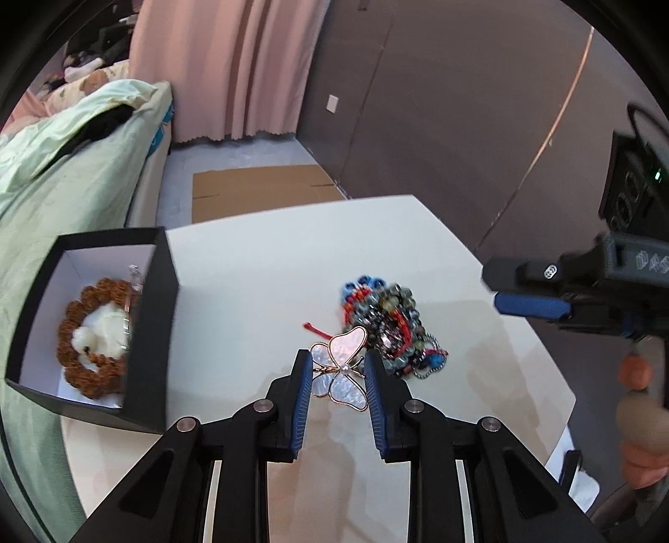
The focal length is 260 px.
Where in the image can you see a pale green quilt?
(63, 167)

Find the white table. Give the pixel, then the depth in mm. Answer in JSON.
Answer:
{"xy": [259, 267], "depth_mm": 203}

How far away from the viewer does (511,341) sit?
0.707 ft

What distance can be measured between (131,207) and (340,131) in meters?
0.958

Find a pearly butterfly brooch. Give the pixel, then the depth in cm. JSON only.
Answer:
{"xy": [342, 370], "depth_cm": 13.6}

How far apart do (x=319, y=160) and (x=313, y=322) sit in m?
1.320

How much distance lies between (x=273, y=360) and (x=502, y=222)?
620mm

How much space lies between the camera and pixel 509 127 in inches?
16.52

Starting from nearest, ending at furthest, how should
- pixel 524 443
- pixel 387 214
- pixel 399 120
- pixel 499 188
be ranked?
pixel 524 443, pixel 387 214, pixel 499 188, pixel 399 120

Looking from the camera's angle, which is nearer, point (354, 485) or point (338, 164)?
point (354, 485)

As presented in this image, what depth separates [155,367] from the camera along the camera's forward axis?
0.363 feet

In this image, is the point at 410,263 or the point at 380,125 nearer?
the point at 410,263

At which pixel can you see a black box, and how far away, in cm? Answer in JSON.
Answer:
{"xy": [153, 334], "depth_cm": 11.2}

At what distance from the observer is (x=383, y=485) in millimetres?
121

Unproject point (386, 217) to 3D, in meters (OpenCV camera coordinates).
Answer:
(0.059, -0.086, 0.291)

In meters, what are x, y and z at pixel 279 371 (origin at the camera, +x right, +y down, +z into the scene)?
(-0.036, 0.051, 0.155)

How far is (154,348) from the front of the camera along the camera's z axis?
0.113 metres

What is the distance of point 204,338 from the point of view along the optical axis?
154 mm

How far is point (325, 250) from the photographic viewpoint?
0.233 metres

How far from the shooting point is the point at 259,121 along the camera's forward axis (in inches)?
49.00

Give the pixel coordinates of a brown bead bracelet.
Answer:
(70,354)

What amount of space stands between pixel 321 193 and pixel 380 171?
32.0 cm
